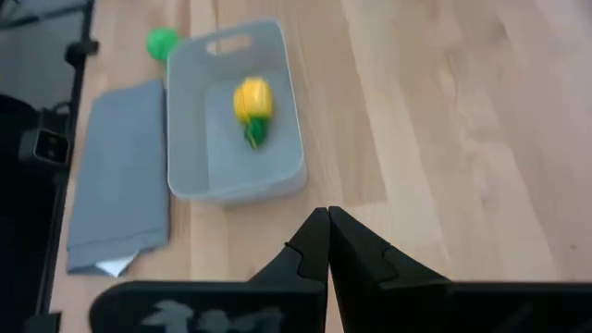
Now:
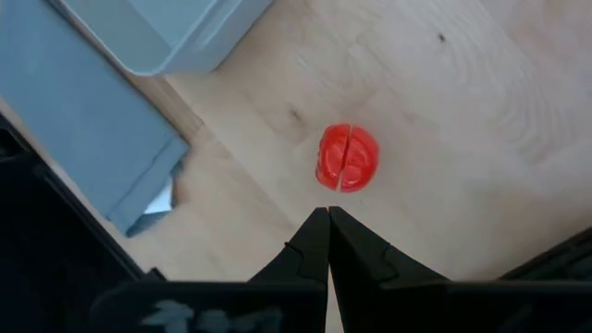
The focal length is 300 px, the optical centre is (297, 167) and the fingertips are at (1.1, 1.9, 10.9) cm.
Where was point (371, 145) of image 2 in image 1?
out of view
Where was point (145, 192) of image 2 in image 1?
[112, 250]
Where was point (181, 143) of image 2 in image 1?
[164, 237]
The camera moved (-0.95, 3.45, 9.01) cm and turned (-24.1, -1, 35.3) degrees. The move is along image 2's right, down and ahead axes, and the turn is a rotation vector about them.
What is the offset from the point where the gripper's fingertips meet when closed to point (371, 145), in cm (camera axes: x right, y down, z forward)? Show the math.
Same point in image 1: out of view, so can't triangulate
Estimated depth ≈ 23.2 cm
Right of the camera = (x − centre x) × depth / focal length = (371 − 297) × 23.2 / 300 = 5.7 cm
Down from the camera = (y − centre y) × depth / focal length = (145 − 167) × 23.2 / 300 = -1.7 cm
Offset = (right, down, depth) − fingertips = (5.7, -1.7, 23.2) − (1.1, 1.9, 10.9) = (4.6, -3.6, 12.3) cm
Would the fingertips close on that exact spot? no
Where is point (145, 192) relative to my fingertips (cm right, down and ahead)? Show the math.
Same point in image 1: (112, 250)
Lens distortion: small
With the camera's turn undone = (112, 250) rotated by (24.1, 1, -35.3) degrees = (173, 210)
Disparity in x = 173 − 145 = 28 px
Pixels from centre = 173 − 297 = -124 px
Depth = (focal length × move right − pixels from centre × move ahead) / disparity = (300 × (-0.95) − (-124) × 9.01) / 28 = (-285 − (-1117.24)) / 28 = 832.24 / 28 = 29.7 cm
Right of the camera = (x − centre x) × depth / focal length = (145 − 297) × 29.7 / 300 = -15.0 cm
Down from the camera = (y − centre y) × depth / focal length = (192 − 167) × 29.7 / 300 = 2.5 cm
Offset = (right, down, depth) − fingertips = (-15.0, 2.5, 29.7) − (1.1, 1.9, 10.9) = (-16.1, 0.6, 18.8) cm
Would the fingertips close on that exact spot? no
